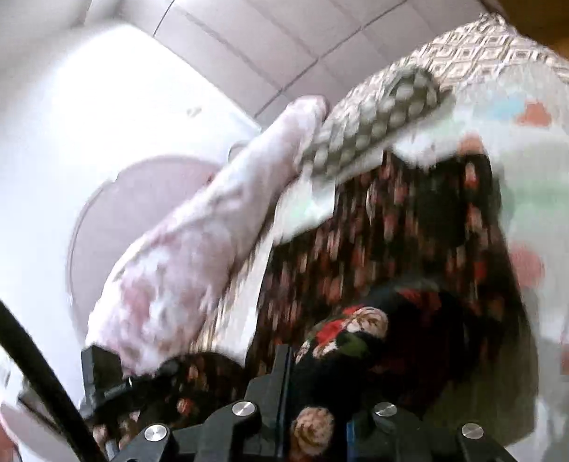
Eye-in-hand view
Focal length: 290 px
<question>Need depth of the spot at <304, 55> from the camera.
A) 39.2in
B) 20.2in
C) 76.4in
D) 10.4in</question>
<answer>C)</answer>
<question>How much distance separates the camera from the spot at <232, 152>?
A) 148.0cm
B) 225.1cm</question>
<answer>B)</answer>
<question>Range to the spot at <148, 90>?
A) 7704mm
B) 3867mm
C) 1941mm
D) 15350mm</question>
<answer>C)</answer>
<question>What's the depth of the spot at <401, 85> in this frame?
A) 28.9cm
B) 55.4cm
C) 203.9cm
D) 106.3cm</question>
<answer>B)</answer>
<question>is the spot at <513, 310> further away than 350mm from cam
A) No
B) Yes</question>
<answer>A)</answer>
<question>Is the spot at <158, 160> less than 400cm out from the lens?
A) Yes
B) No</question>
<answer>A)</answer>
